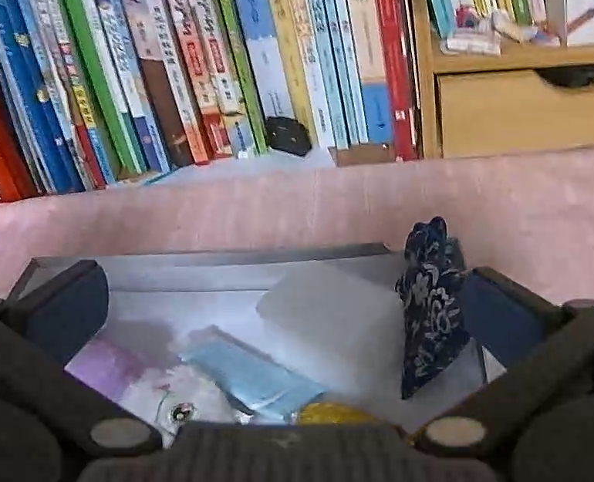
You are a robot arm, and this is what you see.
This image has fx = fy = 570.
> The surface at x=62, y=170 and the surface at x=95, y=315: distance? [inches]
16.9
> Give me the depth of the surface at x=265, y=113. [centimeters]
50.1
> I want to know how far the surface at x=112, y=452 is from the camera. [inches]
2.3
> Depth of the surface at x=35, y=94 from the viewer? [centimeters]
45.5
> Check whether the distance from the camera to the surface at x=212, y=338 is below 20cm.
No.
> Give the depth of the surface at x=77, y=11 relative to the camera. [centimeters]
42.3
